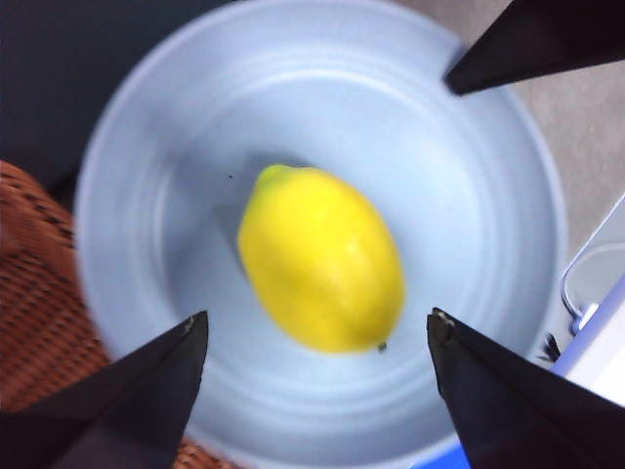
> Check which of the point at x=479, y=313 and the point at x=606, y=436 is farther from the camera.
point at x=479, y=313
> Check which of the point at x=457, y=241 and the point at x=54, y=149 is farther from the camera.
point at x=54, y=149
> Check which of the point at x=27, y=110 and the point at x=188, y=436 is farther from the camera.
point at x=27, y=110
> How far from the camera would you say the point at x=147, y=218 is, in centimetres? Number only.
22.7
